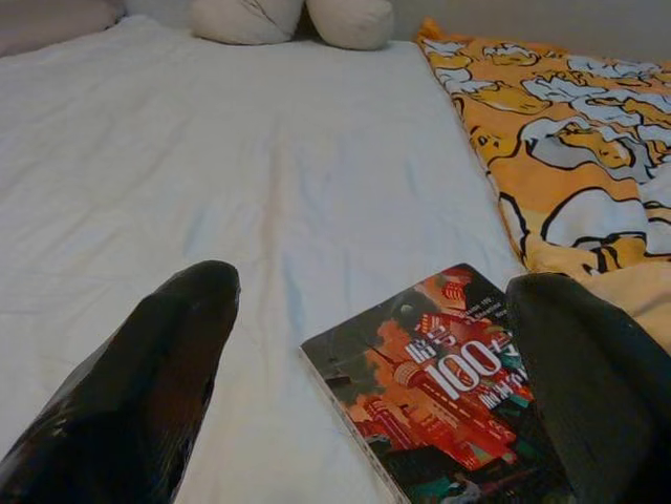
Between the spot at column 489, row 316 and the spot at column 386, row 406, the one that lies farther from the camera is the spot at column 489, row 316.
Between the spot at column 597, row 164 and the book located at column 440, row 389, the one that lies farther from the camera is the spot at column 597, row 164.
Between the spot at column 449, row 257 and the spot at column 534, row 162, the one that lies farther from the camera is the spot at column 534, row 162.
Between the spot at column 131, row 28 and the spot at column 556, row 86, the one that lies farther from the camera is the spot at column 131, row 28.
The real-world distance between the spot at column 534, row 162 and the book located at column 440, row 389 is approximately 341 millimetres.
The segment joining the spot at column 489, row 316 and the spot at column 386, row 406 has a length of 97 millimetres.
